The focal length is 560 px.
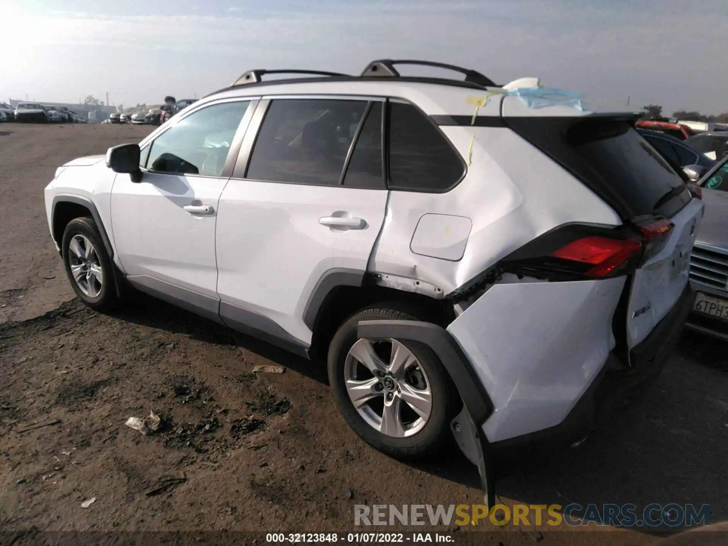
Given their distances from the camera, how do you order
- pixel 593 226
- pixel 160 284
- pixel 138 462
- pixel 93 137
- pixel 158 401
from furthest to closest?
1. pixel 93 137
2. pixel 160 284
3. pixel 158 401
4. pixel 138 462
5. pixel 593 226

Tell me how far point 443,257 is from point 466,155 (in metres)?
0.48

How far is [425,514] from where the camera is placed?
2.59 meters

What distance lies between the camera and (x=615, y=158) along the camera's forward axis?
2.56 metres

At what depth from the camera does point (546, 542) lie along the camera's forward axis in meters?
2.44

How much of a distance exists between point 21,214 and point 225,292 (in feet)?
21.1

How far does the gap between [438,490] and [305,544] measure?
70 cm

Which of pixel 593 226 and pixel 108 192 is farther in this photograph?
pixel 108 192

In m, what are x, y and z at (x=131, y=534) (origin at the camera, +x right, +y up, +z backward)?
(-1.00, -1.12, -2.39)

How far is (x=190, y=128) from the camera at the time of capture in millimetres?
3945

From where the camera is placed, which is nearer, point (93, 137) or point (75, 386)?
point (75, 386)

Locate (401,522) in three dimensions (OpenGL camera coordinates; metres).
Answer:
(0.17, -1.15, -2.55)

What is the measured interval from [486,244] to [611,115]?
2.77ft

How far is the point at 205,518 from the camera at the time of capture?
8.18 feet

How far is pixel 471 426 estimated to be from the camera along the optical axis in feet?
7.96

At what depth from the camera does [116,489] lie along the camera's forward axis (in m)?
2.64

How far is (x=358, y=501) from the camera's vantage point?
2.64 meters

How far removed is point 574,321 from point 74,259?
4.17 metres

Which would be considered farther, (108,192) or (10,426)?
(108,192)

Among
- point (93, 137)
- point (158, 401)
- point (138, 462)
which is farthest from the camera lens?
point (93, 137)

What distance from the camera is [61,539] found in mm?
2342

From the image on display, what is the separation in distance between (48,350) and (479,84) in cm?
342

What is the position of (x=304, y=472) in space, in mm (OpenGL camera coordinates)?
(-300, -1010, -2812)
